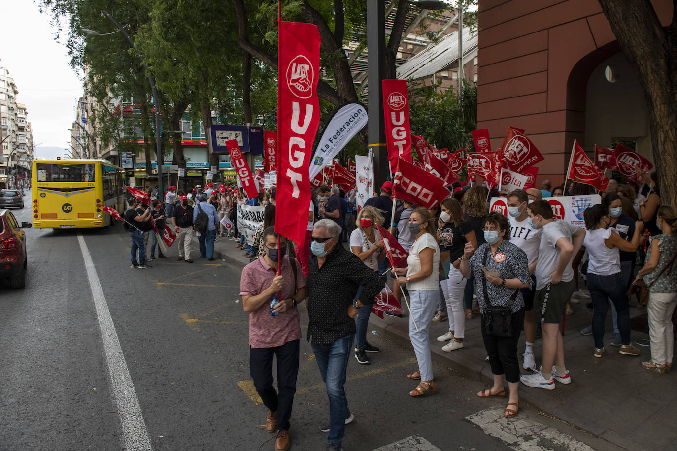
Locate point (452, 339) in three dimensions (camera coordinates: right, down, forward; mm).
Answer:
(1375, 1381, 5586)

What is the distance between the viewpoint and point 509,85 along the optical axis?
11.8m

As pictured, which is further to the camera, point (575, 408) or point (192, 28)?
point (192, 28)

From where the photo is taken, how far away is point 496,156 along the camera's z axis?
8.34 meters

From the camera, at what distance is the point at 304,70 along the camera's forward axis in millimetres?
3990

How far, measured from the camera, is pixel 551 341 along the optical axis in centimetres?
452

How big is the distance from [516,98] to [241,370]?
970cm

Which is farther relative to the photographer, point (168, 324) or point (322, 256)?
point (168, 324)

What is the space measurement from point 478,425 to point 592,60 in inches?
375

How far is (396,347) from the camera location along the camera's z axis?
6020mm

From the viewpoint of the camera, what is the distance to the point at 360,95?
25969 millimetres

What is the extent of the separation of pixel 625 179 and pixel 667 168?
31.3 ft

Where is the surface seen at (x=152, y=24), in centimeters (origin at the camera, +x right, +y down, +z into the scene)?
(-578, -624, 1440)

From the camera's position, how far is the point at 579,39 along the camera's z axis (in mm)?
10289

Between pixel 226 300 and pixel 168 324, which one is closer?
pixel 168 324

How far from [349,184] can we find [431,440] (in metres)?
9.35

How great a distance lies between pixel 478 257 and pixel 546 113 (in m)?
8.01

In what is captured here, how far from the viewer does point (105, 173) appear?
20.6m

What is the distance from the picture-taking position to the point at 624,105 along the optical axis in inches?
489

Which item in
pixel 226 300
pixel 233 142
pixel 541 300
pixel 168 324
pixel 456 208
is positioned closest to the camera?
pixel 541 300

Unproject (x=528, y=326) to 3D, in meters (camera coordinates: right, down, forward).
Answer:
(2.03, 1.08, 4.95)

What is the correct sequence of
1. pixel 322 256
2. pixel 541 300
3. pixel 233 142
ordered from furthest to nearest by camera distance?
1. pixel 233 142
2. pixel 541 300
3. pixel 322 256

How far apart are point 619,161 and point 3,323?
11014mm
